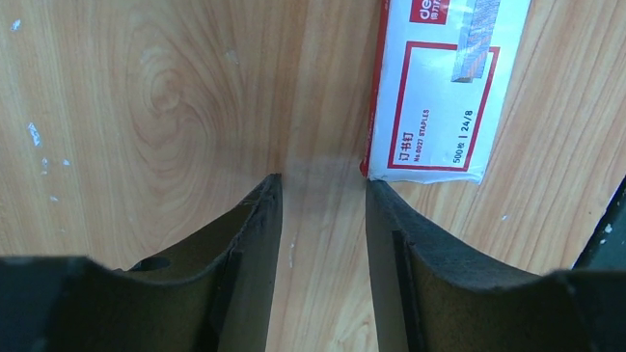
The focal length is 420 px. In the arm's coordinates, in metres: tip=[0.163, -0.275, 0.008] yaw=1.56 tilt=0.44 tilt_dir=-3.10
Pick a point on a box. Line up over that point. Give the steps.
Box: at (436, 82)
Where the gripper would land: (322, 179)
Error right in the picture ≈ 0.034 m
Error up in the picture ≈ 0.042 m
Picture right, in the arm's axes = (cos(yaw), sin(yaw)) = (cos(1.56), sin(1.56)) = (0.011, 1.000)
Picture up, in the arm's axes = (-sin(yaw), cos(yaw)) = (-1.000, 0.011)
Move = error right × picture right + error up × picture up = 0.034 × (0.011, 1.000) + 0.042 × (-1.000, 0.011) = (-0.042, 0.034) m
Goal = tip + move = (0.163, -0.275) + (-0.042, 0.034) = (0.121, -0.241) m
Length of the move = √((-0.042)² + 0.034²) = 0.054 m
Lined up to begin with (within 0.02 m)? 0.054 ≥ 0.02, so no
